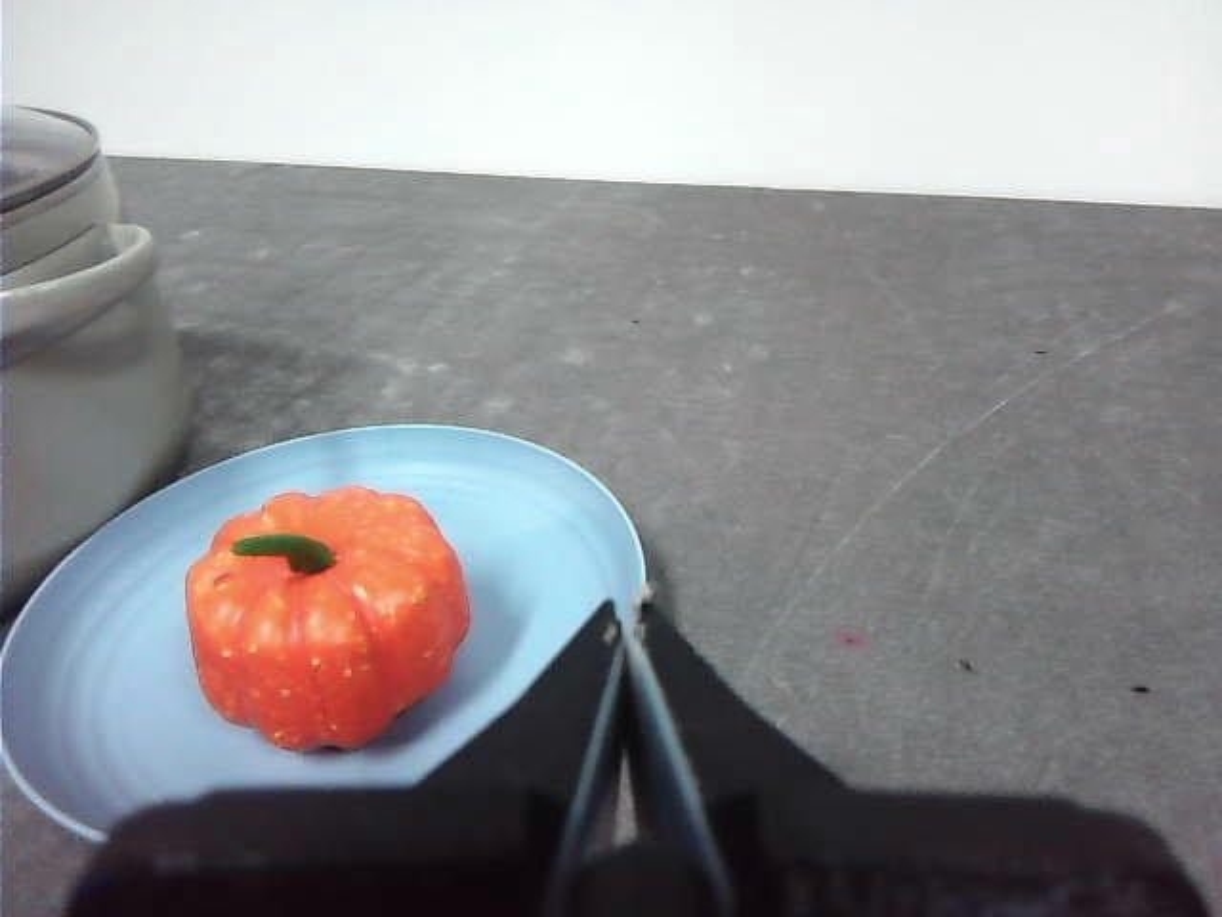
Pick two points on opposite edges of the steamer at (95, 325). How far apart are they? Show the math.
Actual span ~ 15.0 cm
Edges: (95, 130), (95, 530)
Span in pixels = 530 - 130 = 400 px
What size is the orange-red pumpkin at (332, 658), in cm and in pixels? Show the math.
Actual span ~ 7.6 cm
Edges: (316, 494), (342, 747)
Span in pixels = sqrt((342 - 316)**2 + (747 - 494)**2) = 254 px
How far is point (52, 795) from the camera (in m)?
0.226
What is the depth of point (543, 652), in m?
0.288
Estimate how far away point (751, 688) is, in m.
0.278
